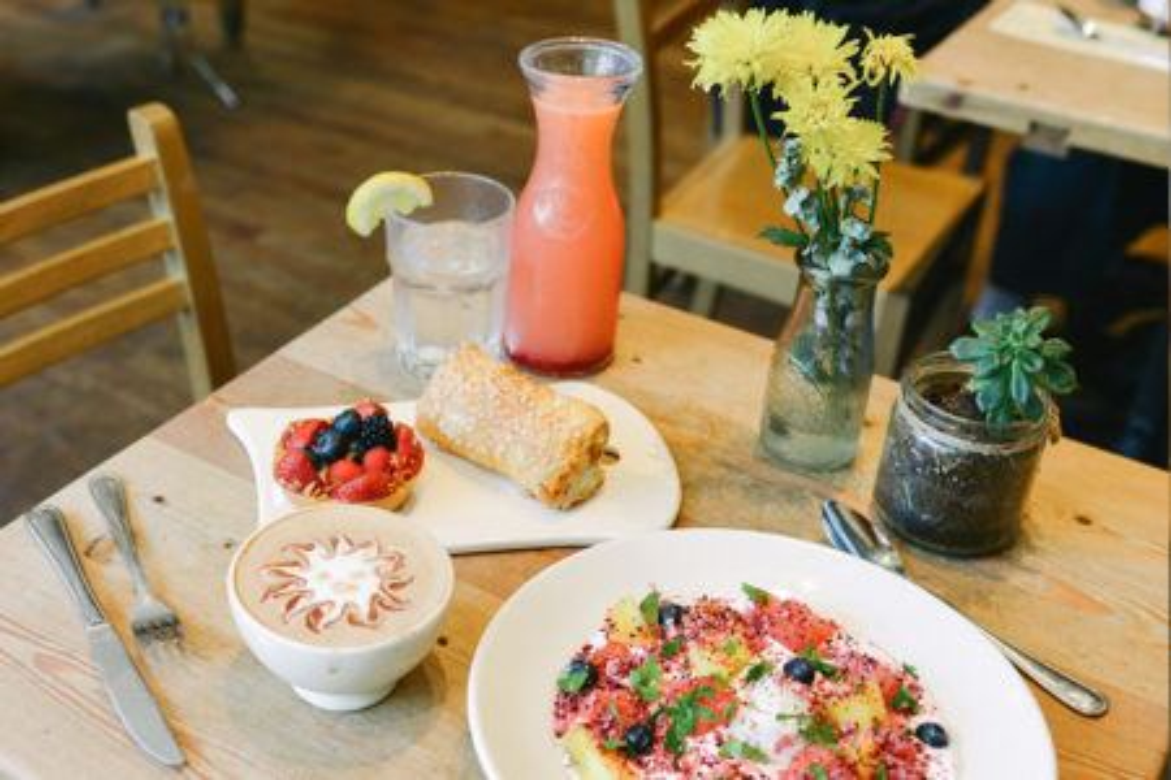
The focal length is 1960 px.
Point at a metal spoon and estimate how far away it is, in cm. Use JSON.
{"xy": [888, 557], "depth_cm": 103.8}
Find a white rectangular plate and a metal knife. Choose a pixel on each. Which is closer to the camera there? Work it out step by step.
White rectangular plate: at (493, 497), depth ≈ 106.4 cm
Metal knife: at (105, 643), depth ≈ 95.8 cm
Compare the depths: 95.8 < 106.4
Closer to the camera: metal knife
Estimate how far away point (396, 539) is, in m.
0.949
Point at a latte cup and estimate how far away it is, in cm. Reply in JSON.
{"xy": [352, 640], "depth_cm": 89.6}
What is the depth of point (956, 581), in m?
1.041
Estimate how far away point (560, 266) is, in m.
1.158
